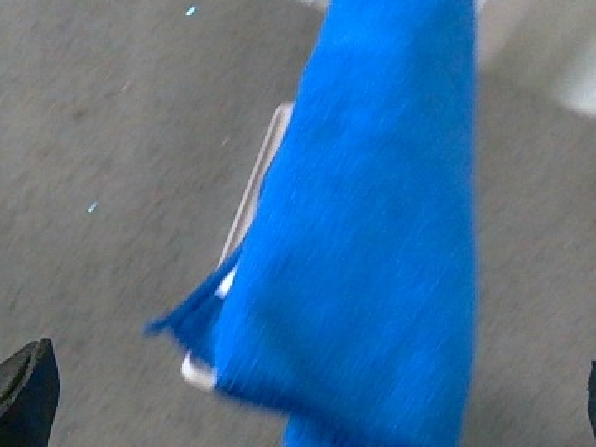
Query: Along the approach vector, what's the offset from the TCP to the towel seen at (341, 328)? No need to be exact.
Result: 14 centimeters
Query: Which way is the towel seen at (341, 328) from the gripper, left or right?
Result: right
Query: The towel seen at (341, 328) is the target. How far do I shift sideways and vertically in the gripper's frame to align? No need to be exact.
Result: 3 centimeters right / 11 centimeters down
